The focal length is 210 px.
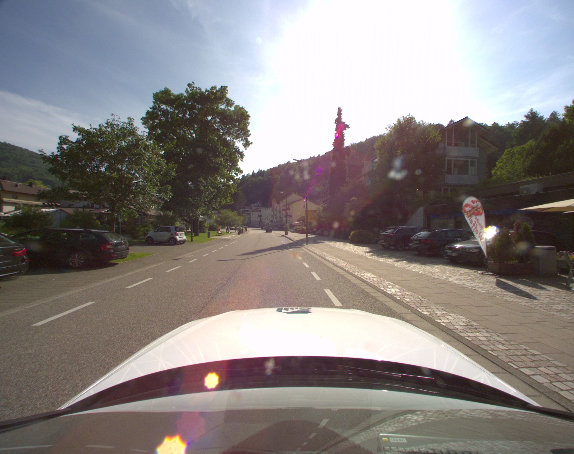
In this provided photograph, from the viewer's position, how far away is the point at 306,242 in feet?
67.6

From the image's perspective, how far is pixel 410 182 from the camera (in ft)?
72.7

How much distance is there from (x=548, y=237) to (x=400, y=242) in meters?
6.10

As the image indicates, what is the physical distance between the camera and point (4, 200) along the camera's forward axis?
44.2 m

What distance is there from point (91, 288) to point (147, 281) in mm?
1231

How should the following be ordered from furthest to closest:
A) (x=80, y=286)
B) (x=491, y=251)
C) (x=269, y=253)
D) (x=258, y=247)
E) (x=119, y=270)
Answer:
(x=258, y=247) → (x=269, y=253) → (x=119, y=270) → (x=491, y=251) → (x=80, y=286)

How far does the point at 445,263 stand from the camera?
8.69 metres

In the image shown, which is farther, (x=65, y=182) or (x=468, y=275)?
(x=65, y=182)

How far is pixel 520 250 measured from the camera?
6.87 metres

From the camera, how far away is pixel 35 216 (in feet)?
77.7

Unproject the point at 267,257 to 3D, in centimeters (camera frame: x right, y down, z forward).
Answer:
(-120, 160, 1091)

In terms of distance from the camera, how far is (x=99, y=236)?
8.18 m

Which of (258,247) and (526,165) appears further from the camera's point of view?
(526,165)

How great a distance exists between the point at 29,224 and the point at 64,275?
89.3 feet

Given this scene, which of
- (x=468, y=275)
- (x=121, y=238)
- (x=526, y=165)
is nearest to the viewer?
(x=468, y=275)

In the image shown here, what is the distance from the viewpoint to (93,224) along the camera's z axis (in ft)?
54.5

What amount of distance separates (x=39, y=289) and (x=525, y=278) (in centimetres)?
1331

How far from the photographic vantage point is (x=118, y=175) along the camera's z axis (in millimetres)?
10338

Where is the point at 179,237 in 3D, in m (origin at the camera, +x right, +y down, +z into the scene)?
(-9.28, 0.92, 17.85)

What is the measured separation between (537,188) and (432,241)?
7582 mm

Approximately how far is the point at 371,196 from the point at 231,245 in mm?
16396

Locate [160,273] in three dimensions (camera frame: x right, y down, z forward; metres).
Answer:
(-4.55, 1.63, 7.48)
